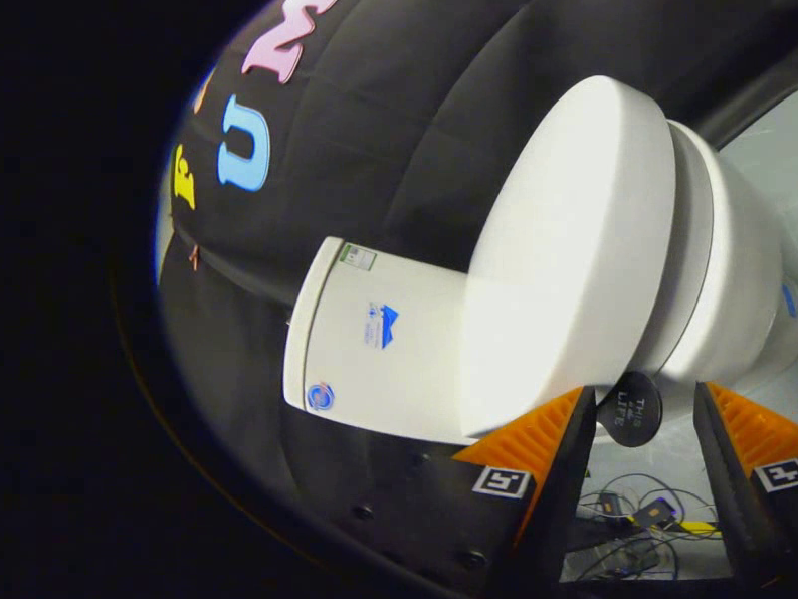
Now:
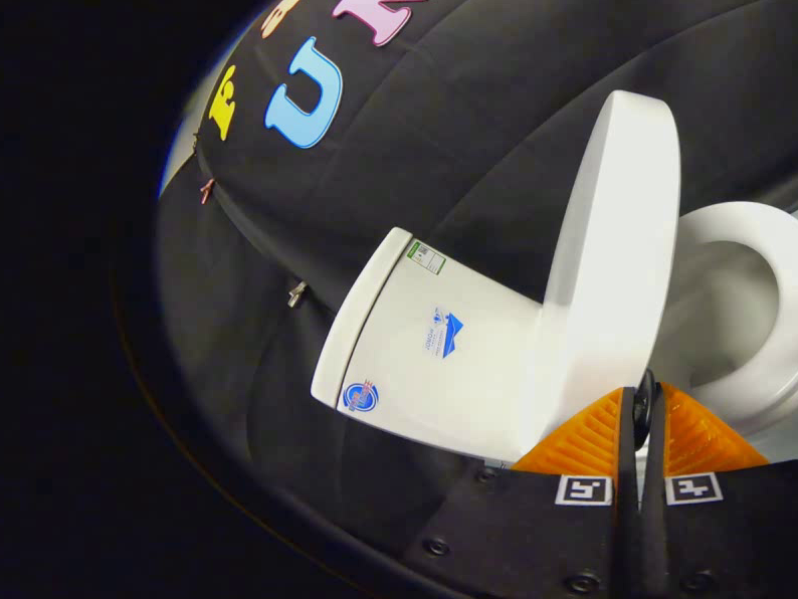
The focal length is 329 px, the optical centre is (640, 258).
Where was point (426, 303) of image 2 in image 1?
[361, 299]
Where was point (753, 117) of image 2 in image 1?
[664, 38]
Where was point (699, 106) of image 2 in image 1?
[600, 42]
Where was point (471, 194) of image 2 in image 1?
[404, 186]
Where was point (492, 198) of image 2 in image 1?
[423, 184]
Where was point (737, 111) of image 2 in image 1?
[643, 36]
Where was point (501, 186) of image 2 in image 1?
[426, 171]
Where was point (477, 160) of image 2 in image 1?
[397, 153]
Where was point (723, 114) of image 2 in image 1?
[627, 42]
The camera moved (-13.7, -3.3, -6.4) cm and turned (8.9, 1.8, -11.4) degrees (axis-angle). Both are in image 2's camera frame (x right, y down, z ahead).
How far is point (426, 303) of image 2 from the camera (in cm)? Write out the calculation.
Same point in image 1: (361, 299)
Lens distortion: too large to triangulate
Depth ~ 41.5 cm
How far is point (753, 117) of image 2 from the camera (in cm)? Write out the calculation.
Same point in image 1: (664, 38)
Lens distortion: too large to triangulate
Depth ~ 66.0 cm
